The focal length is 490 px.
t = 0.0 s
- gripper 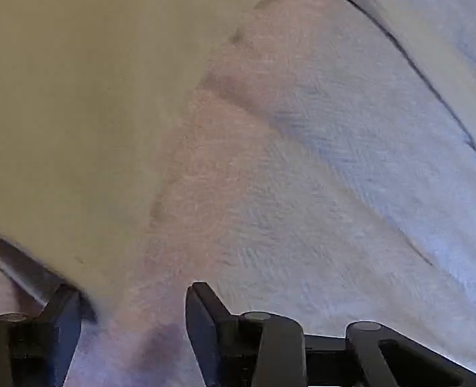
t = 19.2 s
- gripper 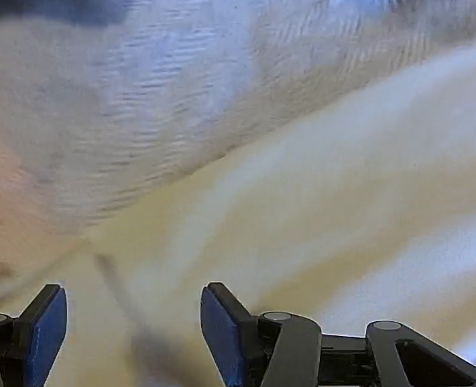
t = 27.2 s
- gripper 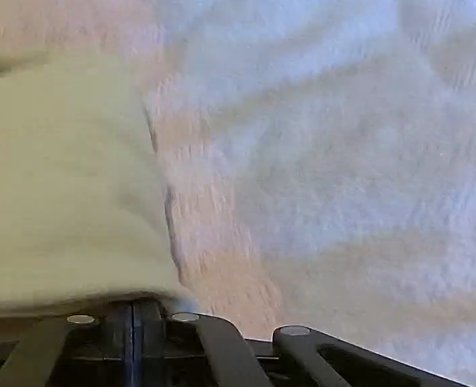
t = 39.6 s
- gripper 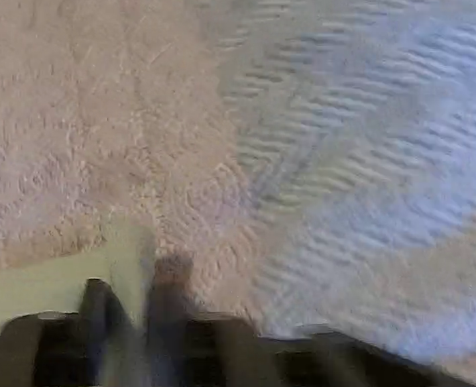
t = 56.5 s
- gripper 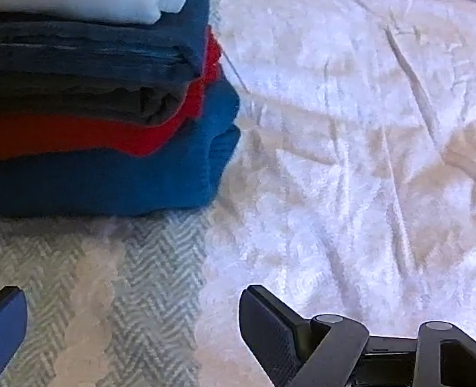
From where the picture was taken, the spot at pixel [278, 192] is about forty-one centimetres away.
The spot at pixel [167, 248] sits thirty-six centimetres from the camera.
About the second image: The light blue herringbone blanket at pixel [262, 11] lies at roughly twenty-four centimetres from the camera.
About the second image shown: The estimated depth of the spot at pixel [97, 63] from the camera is twenty-four centimetres.
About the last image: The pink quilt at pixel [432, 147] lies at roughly forty-five centimetres from the camera.
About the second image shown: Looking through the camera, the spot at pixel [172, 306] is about nineteen centimetres away.
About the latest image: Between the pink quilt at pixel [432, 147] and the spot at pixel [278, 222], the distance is eighteen centimetres.
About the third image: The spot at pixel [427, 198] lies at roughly eighteen centimetres from the camera.
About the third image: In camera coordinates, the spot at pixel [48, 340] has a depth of eight centimetres.
